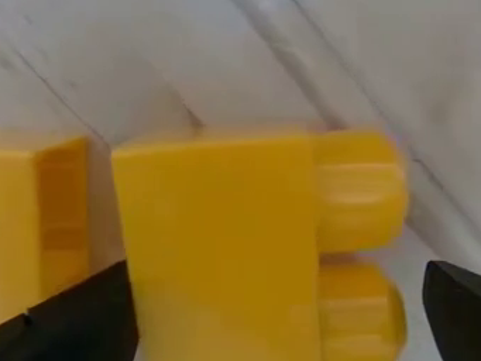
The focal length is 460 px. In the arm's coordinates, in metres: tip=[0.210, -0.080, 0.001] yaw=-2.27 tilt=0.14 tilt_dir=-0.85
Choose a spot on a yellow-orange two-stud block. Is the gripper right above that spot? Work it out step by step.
Yellow-orange two-stud block: at (264, 319)
Spot straight below the gripper: (288, 277)
Gap right in the picture ≈ -0.007 m
Gap up in the picture ≈ -0.003 m
Picture right, in the arm's axes = (cos(yaw), sin(yaw)) = (cos(-2.27), sin(-2.27)) = (-0.644, -0.765)
Picture up, in the arm's axes = (-sin(yaw), cos(yaw)) = (0.765, -0.644)
Move = gap right · picture right + gap up · picture up = -0.007 · (-0.644, -0.765) + (-0.003) · (0.765, -0.644) = (0.002, 0.007) m
New position = tip + move = (0.210, -0.080) + (0.002, 0.007) = (0.212, -0.073) m
Length of the move = √(0.002² + 0.007²) = 0.007 m
Lined up (within 0.02 m)? 0.007 < 0.02, so yes
